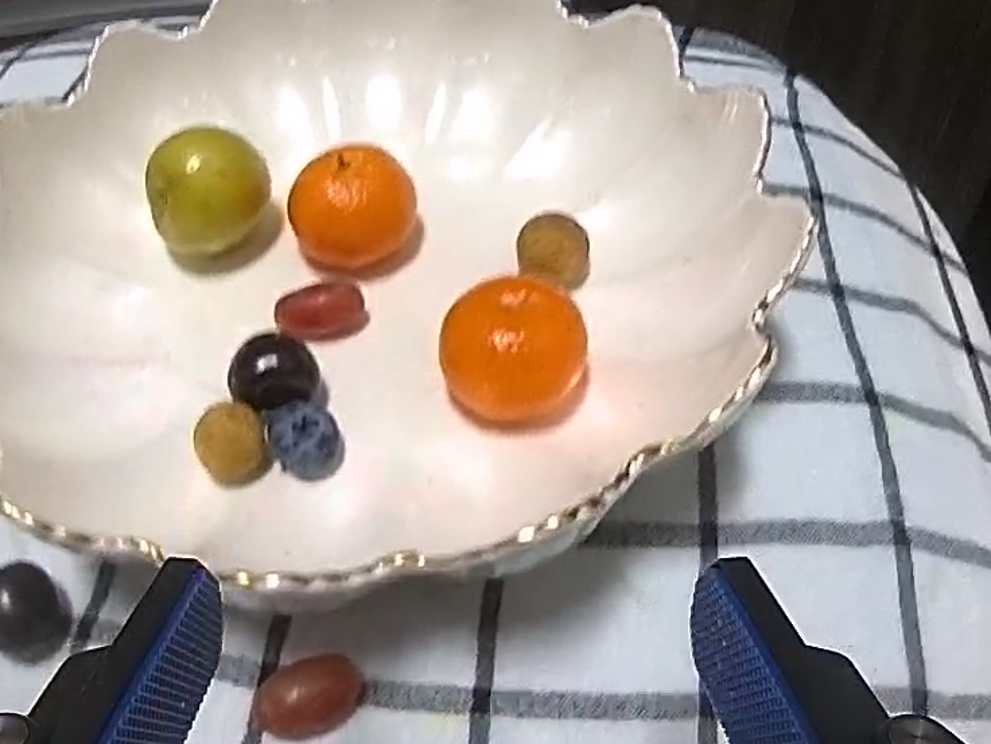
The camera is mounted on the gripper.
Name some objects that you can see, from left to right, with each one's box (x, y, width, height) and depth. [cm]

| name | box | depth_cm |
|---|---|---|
| green jujube fruit | [144, 127, 128, 132] | 28.1 |
| dark purple grape | [228, 332, 94, 82] | 24.7 |
| blueberry | [267, 402, 78, 79] | 24.0 |

